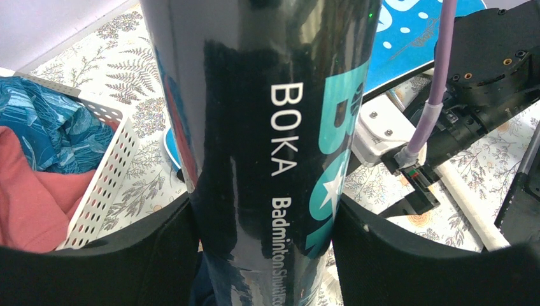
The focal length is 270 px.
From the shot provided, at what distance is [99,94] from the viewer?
41.5 centimetres

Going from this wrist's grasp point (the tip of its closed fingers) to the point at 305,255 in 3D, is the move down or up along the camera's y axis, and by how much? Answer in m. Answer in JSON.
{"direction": "down", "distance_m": 0.021}

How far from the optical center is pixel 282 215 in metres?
0.09

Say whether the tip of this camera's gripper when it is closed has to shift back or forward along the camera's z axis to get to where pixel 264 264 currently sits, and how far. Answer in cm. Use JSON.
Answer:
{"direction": "back", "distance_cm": 4.4}

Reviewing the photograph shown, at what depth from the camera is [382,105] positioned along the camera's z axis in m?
0.23

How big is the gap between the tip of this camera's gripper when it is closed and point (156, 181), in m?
0.28

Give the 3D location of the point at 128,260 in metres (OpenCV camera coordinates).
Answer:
(-0.034, 0.025, 0.065)

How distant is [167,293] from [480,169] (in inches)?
21.24

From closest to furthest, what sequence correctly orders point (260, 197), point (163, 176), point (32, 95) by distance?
1. point (260, 197)
2. point (32, 95)
3. point (163, 176)

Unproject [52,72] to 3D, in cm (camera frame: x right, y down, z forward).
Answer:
(-33.8, -12.9, 41.8)

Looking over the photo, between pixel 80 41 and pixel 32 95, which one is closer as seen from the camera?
pixel 32 95

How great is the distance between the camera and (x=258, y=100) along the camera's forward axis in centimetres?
6.8

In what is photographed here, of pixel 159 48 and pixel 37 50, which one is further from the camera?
pixel 37 50

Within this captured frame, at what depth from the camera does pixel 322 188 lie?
0.09 metres

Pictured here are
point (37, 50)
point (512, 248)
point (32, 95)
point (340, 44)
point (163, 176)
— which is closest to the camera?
point (512, 248)

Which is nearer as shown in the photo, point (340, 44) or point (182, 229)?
point (340, 44)

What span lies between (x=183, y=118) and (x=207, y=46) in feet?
0.08

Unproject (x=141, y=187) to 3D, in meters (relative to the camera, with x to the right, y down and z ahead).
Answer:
(-0.180, 0.043, 0.378)

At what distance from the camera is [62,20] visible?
1.393ft

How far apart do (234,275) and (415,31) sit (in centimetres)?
56.1

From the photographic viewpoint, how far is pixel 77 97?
323 millimetres

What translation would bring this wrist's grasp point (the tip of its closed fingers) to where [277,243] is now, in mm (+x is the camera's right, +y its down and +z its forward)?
(4, 13, -50)

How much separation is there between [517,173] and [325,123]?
22.41 inches

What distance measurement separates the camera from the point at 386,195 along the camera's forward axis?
16.62 inches

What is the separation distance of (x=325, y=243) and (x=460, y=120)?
219 mm

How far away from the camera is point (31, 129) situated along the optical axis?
0.28 meters
